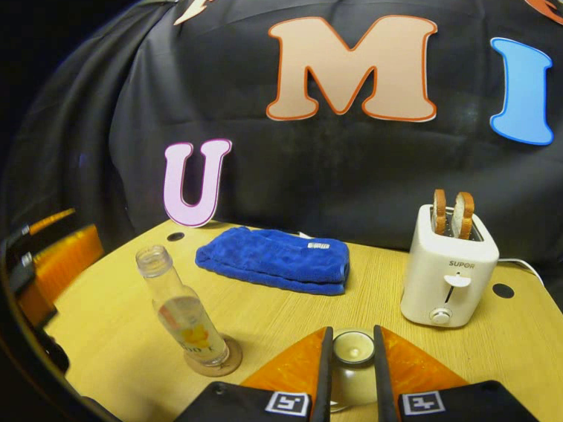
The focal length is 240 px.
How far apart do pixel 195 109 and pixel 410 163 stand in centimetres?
61.9

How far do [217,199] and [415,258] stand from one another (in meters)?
0.561

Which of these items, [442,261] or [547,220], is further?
[547,220]

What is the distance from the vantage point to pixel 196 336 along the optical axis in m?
0.234

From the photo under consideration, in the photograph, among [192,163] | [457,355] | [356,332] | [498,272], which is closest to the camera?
[356,332]

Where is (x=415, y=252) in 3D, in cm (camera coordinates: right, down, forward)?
(19.9, 7.1, 31.2)

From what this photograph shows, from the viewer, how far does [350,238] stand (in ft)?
1.993

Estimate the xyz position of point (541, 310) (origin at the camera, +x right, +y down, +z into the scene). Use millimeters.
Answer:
(490, 224, 211)

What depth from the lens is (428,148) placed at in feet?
1.420

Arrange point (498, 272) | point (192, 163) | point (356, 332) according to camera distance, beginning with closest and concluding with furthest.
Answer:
point (356, 332), point (498, 272), point (192, 163)

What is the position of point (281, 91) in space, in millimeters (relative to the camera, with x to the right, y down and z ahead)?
(-23, -332, 522)

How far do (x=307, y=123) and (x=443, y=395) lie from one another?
0.588 metres

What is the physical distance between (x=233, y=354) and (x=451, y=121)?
63.8 centimetres

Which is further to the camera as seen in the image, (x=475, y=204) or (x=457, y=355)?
(x=475, y=204)

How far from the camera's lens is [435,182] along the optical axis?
0.448 m

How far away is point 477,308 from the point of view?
0.949ft

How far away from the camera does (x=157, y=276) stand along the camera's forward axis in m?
0.215

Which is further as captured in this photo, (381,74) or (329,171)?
(329,171)

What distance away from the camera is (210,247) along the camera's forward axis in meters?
0.544

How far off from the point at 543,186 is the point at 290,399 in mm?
618

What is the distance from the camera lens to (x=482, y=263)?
217 millimetres

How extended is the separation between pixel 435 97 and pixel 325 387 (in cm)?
56.3

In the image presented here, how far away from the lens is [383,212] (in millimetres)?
538
